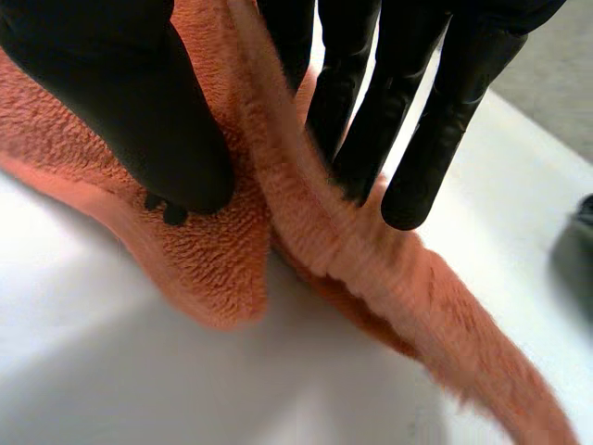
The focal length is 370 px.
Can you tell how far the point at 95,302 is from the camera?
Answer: Depth: 11.3cm.
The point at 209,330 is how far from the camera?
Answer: The depth is 12.2cm.
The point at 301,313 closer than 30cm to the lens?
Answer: Yes
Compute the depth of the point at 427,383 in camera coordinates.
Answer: I'd say 14.4cm.
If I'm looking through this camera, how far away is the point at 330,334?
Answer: 13.9cm, roughly.
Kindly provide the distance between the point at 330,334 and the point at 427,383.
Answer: About 4.5cm.
